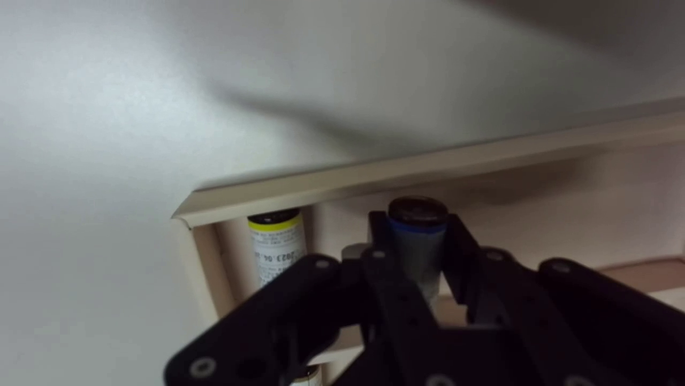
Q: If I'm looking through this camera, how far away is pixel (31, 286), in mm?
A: Maybe 193 mm.
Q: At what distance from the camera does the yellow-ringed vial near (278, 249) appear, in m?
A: The depth is 0.173 m.
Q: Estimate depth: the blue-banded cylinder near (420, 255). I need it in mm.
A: Somewhere near 148 mm.
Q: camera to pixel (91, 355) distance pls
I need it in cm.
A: About 21.3 cm.
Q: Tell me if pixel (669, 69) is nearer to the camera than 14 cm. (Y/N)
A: N
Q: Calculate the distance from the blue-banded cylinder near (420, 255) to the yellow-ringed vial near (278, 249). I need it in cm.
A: 6.3 cm or so.
